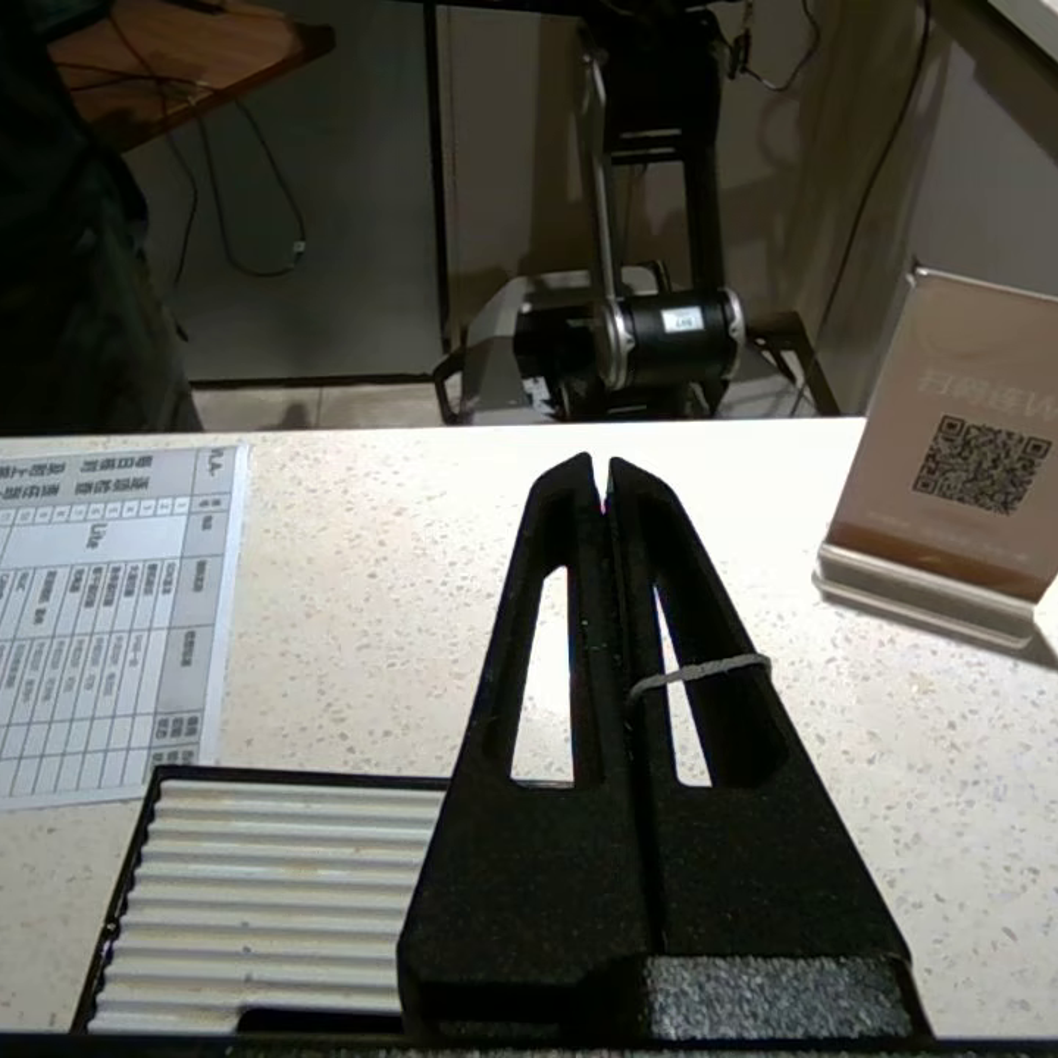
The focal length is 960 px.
Q: What's the depth to the QR sign at column 983, row 460?
A: Close to 40.1 centimeters.
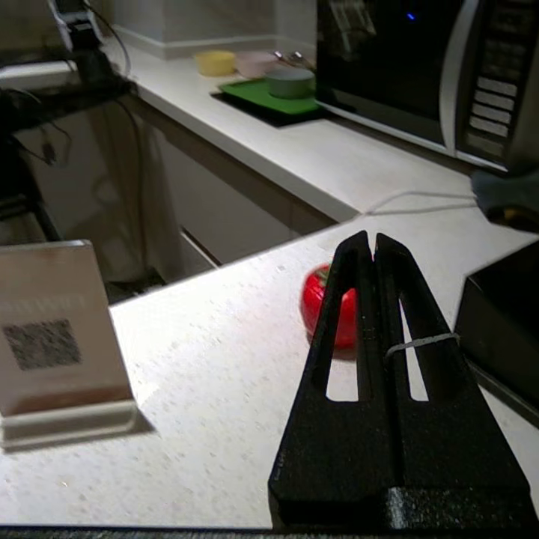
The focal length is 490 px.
Q: What's the depth to the QR sign at column 41, row 341?
A: Close to 34.8 centimeters.
